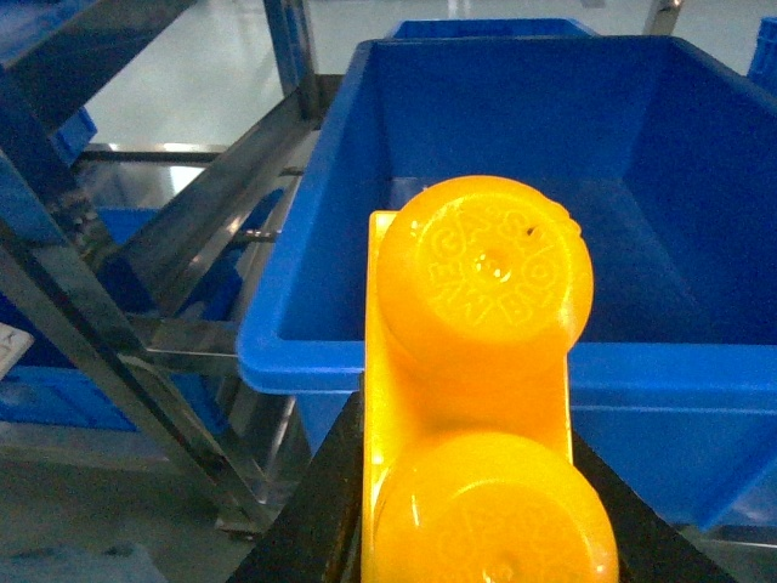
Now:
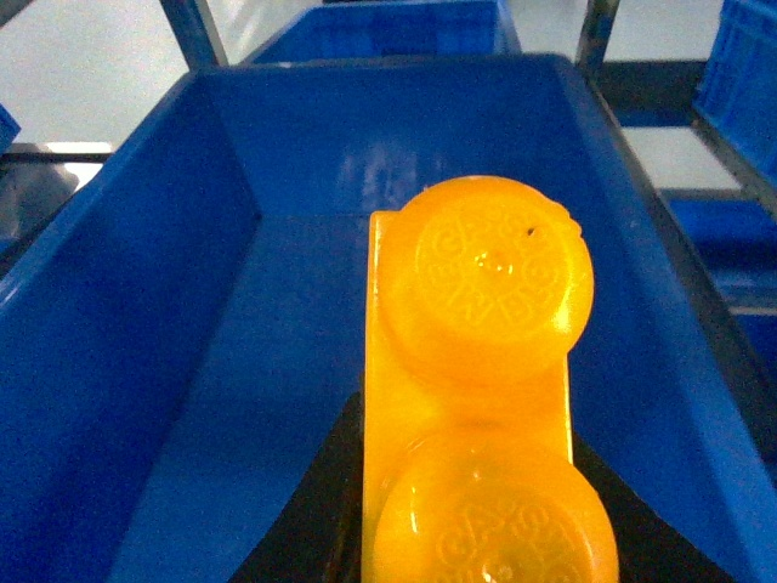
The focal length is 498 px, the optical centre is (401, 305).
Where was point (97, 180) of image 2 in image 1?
[336, 100]
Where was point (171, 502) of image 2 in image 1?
hidden
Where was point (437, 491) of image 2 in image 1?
moved
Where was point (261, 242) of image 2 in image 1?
[398, 196]
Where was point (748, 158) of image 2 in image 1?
out of view
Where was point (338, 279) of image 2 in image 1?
hidden
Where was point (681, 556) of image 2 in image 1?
on the gripper
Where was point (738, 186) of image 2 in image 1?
out of view
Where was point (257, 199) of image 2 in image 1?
[393, 162]
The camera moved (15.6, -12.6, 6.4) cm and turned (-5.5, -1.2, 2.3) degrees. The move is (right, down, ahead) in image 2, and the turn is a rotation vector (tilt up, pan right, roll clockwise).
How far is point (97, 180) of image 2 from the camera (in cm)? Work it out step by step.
Match in image 1: (336, 100)
Lens distortion: small
With the camera's turn undone = (336, 100) rotated by (5.5, 1.2, -2.3) degrees = (334, 45)
Shift in x = 334 − 97 = 237 px
Pixels from centre = 334 − 401 = -67 px
Depth = (focal length × move right − pixels from centre × move ahead) / shift = (498 × 15.6 − (-67) × 6.4) / 237 = (7768.8 − (-428.8)) / 237 = 8197.6 / 237 = 34.6 cm
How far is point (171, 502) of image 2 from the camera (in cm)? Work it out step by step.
Match in image 1: hidden, so can't triangulate
Depth by eye ≈ 35.5 cm
